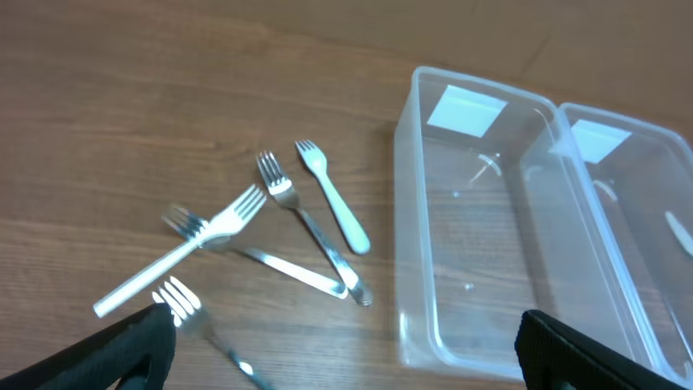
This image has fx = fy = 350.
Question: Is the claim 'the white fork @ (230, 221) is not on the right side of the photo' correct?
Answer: yes

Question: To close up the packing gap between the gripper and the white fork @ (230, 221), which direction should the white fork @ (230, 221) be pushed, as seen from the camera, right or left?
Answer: right

